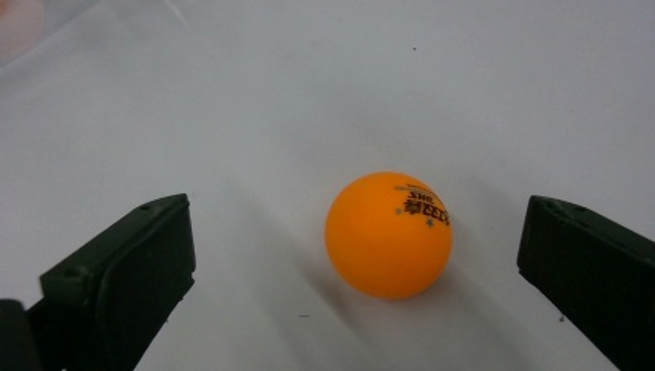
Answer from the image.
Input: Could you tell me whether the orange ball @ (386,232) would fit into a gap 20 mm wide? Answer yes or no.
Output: no
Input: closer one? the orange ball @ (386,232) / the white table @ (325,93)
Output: the orange ball
